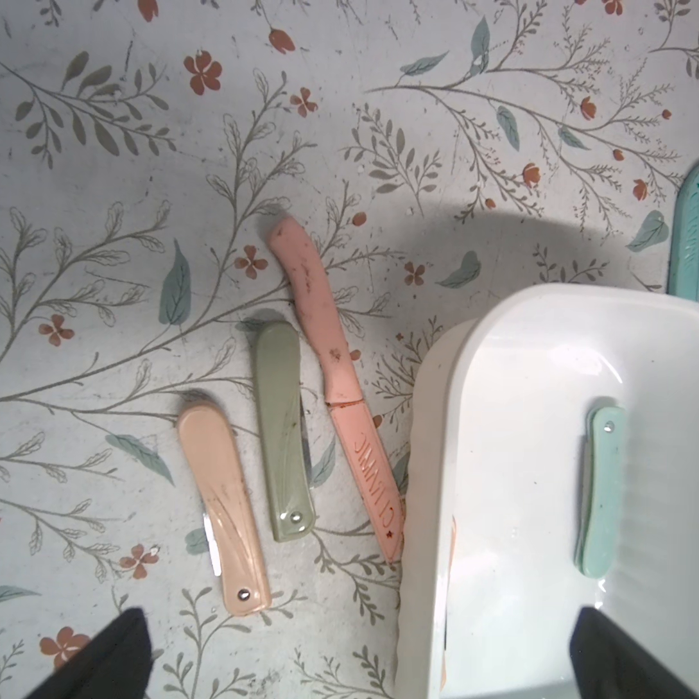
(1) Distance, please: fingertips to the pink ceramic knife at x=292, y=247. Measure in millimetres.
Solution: 156 millimetres.
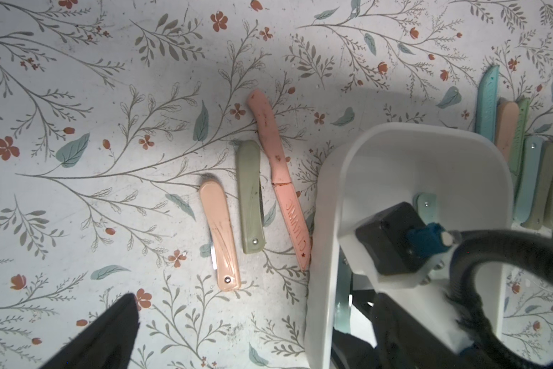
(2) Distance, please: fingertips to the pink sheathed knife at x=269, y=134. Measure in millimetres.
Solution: 155 millimetres.
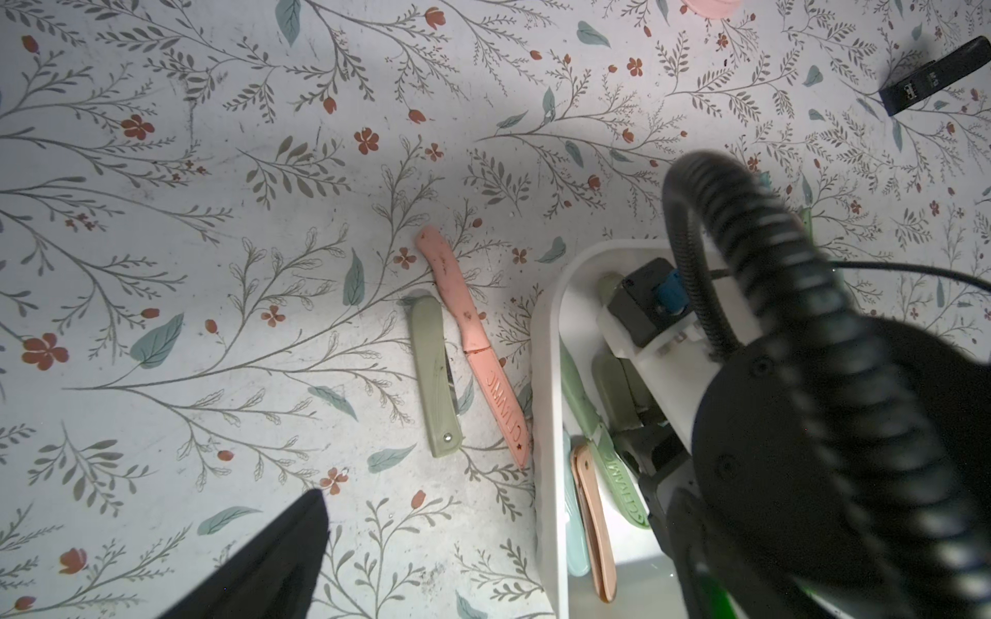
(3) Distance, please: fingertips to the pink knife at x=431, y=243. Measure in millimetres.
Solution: 172 millimetres.
